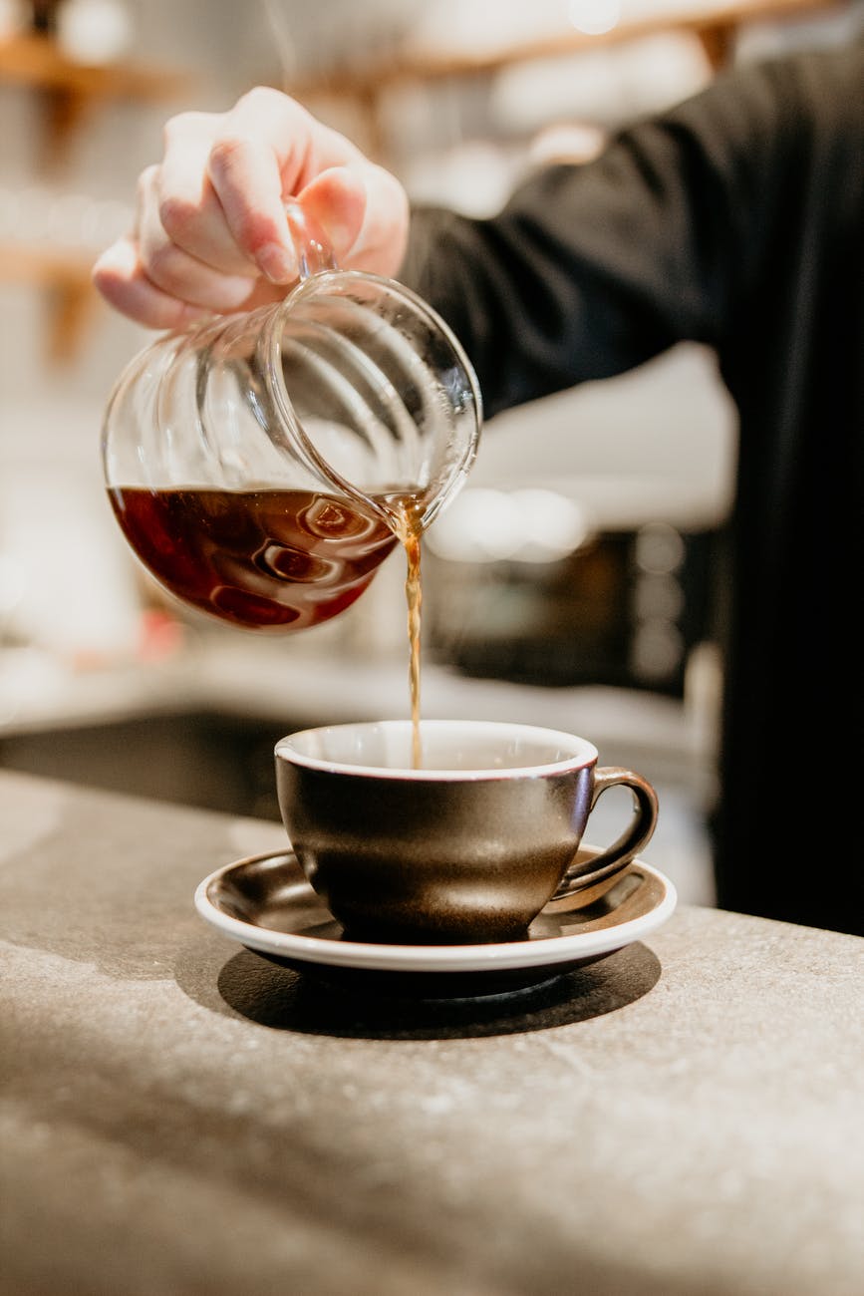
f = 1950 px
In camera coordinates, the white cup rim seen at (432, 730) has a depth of 0.699 m.
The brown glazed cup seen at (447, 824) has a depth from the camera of 0.596 m.
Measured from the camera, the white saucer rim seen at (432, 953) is 0.569 m away.
